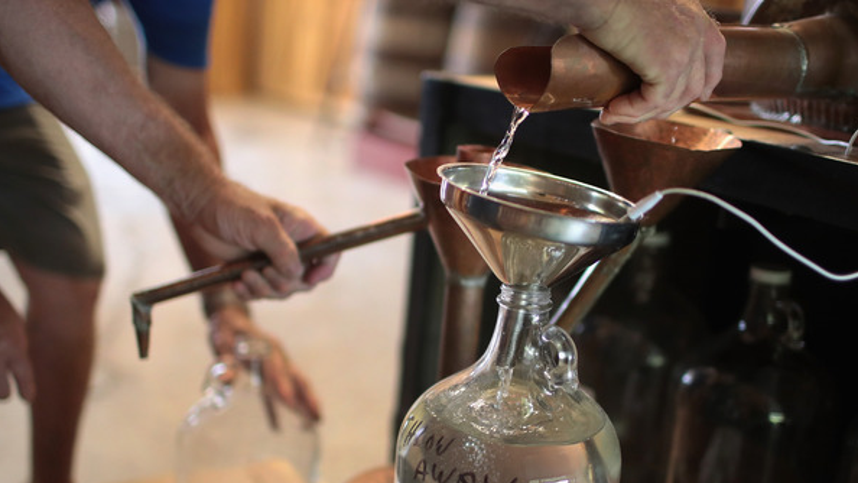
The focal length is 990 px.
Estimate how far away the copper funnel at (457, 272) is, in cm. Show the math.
Opposite edges: (440, 155), (470, 364)
True size ≈ 18.4 cm
Size in the image = √((470 - 440)² + (364 - 155)²) = 211 px
Distance = focal length · true size / size in the image = 990 · 18.4 / 211 = 86.3 cm
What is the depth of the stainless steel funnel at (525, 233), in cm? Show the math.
Opposite edges: (445, 207), (638, 225)
True size ≈ 12.7 cm
Size in the image = √((638 - 445)² + (225 - 207)²) = 194 px
Distance = focal length · true size / size in the image = 990 · 12.7 / 194 = 64.8 cm
